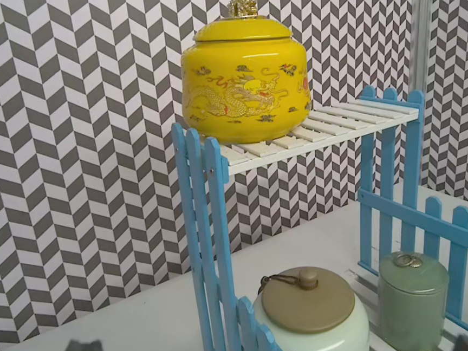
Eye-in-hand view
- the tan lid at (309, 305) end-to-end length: 9.8 centimeters
